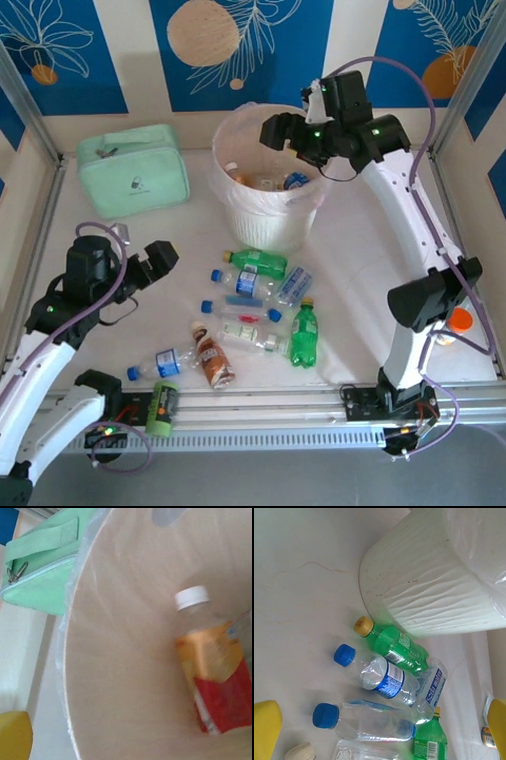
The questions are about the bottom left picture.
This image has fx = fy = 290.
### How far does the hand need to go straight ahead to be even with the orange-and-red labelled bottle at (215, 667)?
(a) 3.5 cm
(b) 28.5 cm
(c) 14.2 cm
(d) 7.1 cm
(c)

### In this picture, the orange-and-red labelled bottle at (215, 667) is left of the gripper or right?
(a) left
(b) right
(b)

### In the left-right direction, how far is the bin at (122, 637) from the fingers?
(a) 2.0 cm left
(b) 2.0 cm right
(a)

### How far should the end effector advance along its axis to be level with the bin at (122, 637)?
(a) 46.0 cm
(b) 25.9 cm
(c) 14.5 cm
(c)

